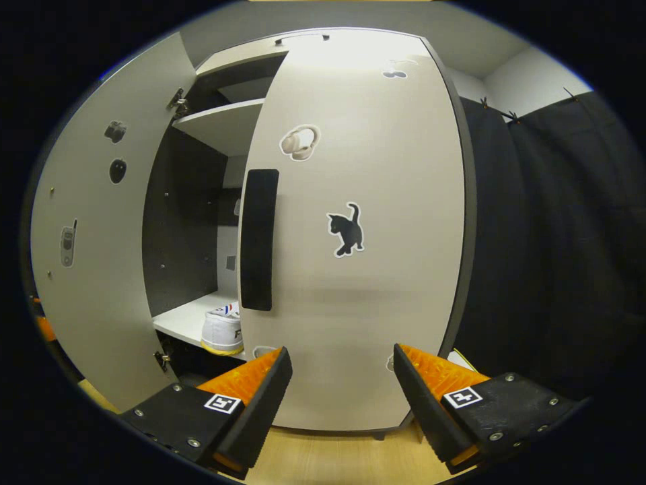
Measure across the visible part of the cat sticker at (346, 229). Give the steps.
Real size ~ 3.4 cm
Edges: (328, 232), (361, 228)
Size in pixels = sqrt((361 - 328)**2 + (232 - 228)**2) = 33 px
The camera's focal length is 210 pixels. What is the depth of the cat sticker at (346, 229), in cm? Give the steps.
Depth = focal length * real size / size in pixels = 210 * 3.4 / 33 = 21.6 cm
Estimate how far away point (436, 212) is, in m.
0.21
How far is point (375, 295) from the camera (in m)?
0.22
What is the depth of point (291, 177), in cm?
21.0
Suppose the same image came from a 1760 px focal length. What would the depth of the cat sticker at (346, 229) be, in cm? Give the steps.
Depth = focal length * real size / size in pixels = 1760 * 3.4 / 33 = 181.3 cm
